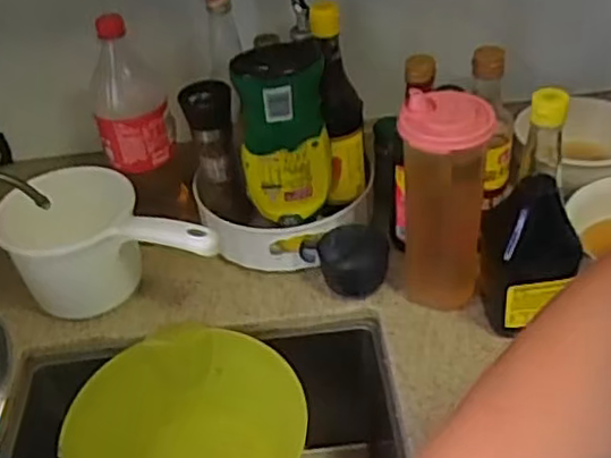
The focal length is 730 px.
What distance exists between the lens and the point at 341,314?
80.4cm

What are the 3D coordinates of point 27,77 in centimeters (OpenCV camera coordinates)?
(-34.5, -18.8, 89.6)

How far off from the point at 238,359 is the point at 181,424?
94mm

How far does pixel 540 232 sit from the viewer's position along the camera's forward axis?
0.68 meters

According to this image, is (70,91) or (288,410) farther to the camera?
(70,91)

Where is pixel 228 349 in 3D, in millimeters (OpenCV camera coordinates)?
(-83, 131, 788)

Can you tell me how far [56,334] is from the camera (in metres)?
0.80

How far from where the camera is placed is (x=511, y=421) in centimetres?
39.0

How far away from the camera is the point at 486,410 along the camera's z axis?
394 millimetres

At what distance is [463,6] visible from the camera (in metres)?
0.92

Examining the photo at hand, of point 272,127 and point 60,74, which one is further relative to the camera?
point 60,74

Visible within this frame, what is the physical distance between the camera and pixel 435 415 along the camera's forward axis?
68.2 centimetres

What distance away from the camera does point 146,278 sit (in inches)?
34.29

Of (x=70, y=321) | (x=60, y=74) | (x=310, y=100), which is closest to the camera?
(x=310, y=100)

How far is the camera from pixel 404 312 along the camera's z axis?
0.80m

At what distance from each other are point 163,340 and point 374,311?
23.1 cm

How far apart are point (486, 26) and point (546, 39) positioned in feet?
0.30

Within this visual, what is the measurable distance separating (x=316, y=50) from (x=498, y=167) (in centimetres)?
22.7

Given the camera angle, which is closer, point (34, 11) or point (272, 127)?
point (272, 127)

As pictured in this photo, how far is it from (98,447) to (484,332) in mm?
425

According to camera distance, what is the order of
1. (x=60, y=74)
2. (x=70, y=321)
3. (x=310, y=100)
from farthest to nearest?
(x=60, y=74) → (x=70, y=321) → (x=310, y=100)

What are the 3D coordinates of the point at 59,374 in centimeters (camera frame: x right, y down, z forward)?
(-28.9, 17.1, 84.9)

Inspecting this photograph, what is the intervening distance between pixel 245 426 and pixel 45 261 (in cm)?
27.7
